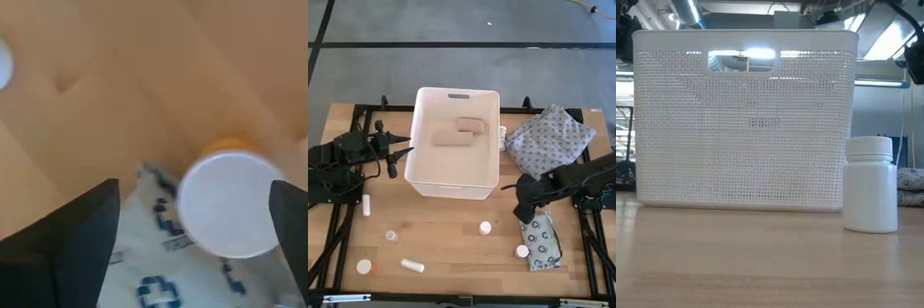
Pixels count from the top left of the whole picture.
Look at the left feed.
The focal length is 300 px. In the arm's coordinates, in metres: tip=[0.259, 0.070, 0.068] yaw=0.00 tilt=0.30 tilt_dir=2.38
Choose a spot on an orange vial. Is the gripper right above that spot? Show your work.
Orange vial: pixel (228, 203)
Going straight down, the gripper lands at: (200, 185)
Offset right in the picture: about 0.011 m
Offset up in the picture: about -0.007 m
Picture right, in the arm's axes = (cos(yaw), sin(yaw)) = (cos(0.00), sin(0.00)) = (1.000, 0.000)
Picture up, in the arm's axes = (-sin(yaw), cos(yaw)) = (0.000, 1.000)
Move = offset right * picture right + offset up * picture up = 0.011 * (1.000, 0.000) + (-0.007) * (0.000, 1.000) = (0.011, -0.007) m
New position = tip + move = (0.259, 0.070) + (0.011, -0.007) = (0.270, 0.063) m
Length of the move = sqrt(0.011^2 + (-0.007)^2) = 0.013 m
Lined up (within 0.02 m)? 0.013 < 0.02, so yes
